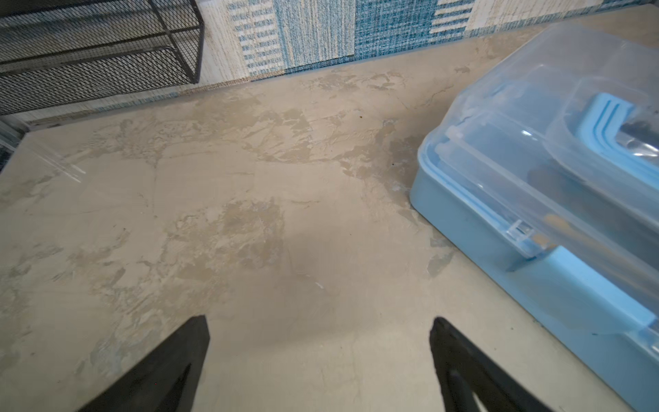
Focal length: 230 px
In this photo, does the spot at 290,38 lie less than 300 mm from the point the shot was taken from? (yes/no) No.
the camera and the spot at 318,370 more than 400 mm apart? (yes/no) No.
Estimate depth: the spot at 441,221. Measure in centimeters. 22.5 cm.
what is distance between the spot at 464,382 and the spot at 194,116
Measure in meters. 0.430 m.
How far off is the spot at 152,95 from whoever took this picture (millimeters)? 421 mm.
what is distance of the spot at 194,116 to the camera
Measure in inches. 14.8 in.
